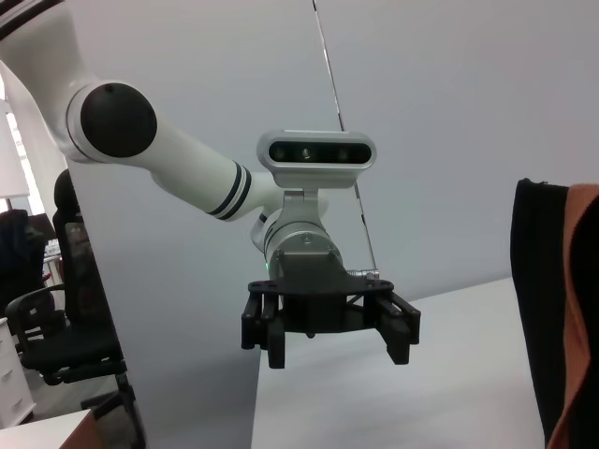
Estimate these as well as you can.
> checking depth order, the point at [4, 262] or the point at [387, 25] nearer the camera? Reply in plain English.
The point at [387, 25] is the nearer one.
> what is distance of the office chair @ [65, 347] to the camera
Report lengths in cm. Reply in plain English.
260.9 cm, roughly.
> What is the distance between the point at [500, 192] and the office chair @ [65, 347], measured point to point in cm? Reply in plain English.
The distance is about 232.4 cm.
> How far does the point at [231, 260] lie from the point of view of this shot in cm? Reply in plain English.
87.2 cm, roughly.
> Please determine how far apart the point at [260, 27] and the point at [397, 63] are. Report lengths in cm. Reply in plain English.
Straight line: 19.8 cm.
